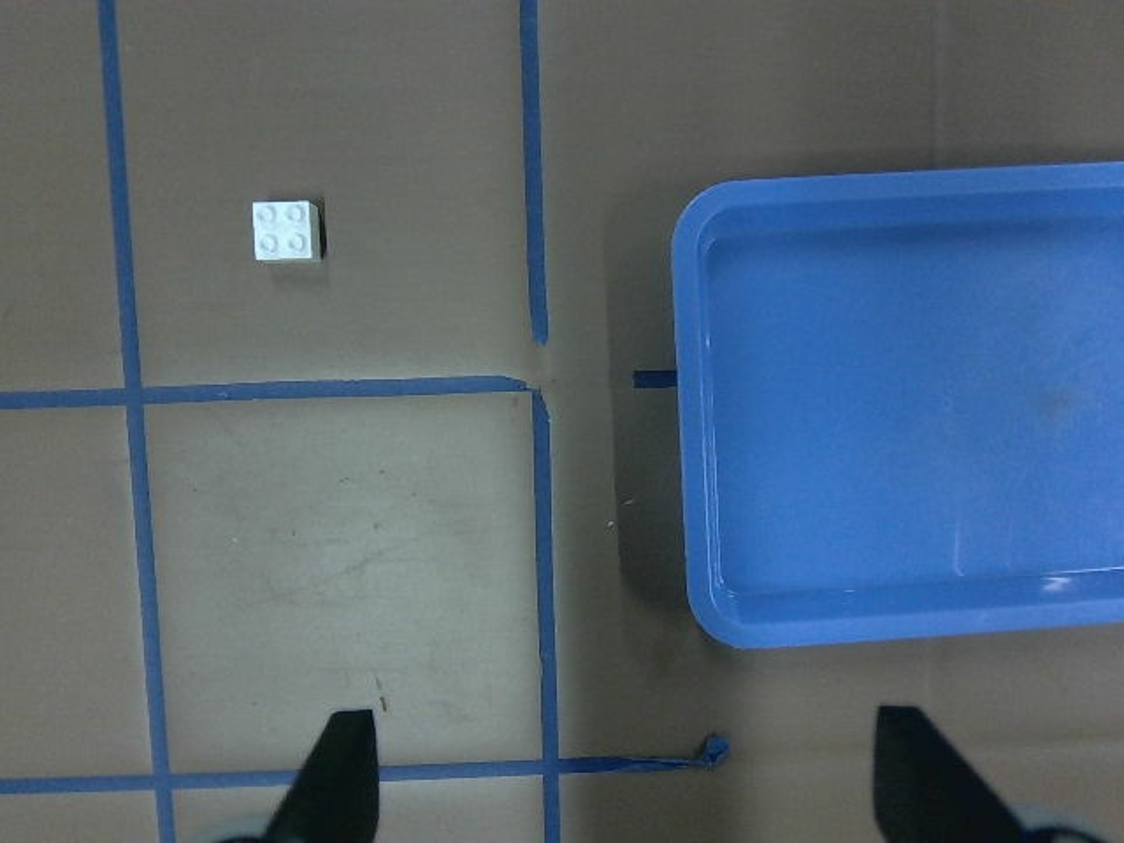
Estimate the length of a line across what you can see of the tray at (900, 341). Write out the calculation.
Real size ≈ 26.3 cm
Edges: (896, 174), (917, 634)
Apparent size = √((917 − 896)² + (634 − 174)²) = 460 px
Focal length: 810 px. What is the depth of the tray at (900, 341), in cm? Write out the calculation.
Depth = focal length × real size ÷ apparent size = 810 × 26.3 ÷ 460 = 46.3 cm
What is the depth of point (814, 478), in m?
0.494
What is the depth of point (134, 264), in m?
0.476
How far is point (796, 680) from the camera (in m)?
0.506
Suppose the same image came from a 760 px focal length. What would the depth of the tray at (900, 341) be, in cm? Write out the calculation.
Depth = focal length × real size ÷ apparent size = 760 × 26.3 ÷ 460 = 43.5 cm
